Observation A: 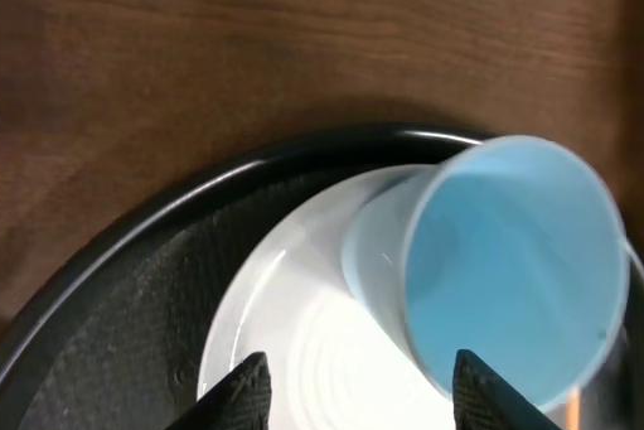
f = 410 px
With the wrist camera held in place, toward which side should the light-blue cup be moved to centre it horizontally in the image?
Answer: left
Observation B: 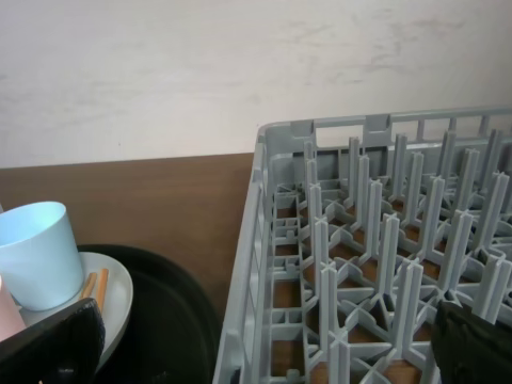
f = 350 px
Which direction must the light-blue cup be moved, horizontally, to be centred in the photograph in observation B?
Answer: right
